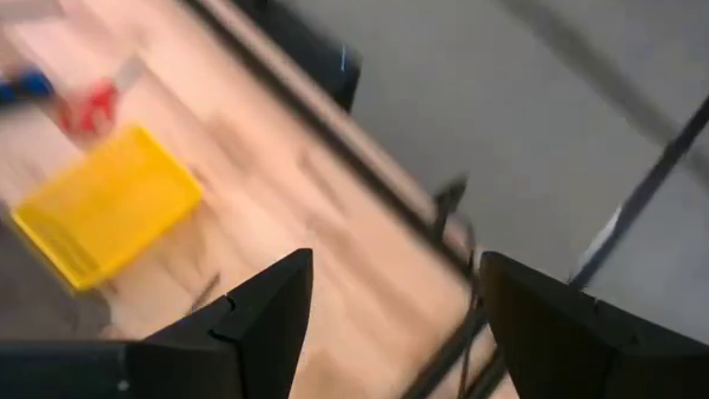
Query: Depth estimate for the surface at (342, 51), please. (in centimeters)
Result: 94.2 cm.
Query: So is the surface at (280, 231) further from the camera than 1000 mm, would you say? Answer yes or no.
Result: no
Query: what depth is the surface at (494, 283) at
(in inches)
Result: Its depth is about 3.7 in.
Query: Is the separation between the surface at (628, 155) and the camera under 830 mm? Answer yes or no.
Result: no
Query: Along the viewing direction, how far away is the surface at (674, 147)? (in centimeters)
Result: Maybe 167.4 cm.
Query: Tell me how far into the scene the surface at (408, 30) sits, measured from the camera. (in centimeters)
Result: Roughly 159.9 cm.
